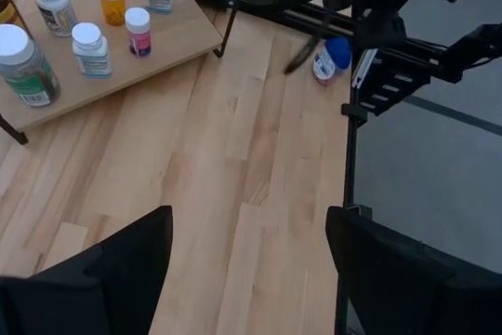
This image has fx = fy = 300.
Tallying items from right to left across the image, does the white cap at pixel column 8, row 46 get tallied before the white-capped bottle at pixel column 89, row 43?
no
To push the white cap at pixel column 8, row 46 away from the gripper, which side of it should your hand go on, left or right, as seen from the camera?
right
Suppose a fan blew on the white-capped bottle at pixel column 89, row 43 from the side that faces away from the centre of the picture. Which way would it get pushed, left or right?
right
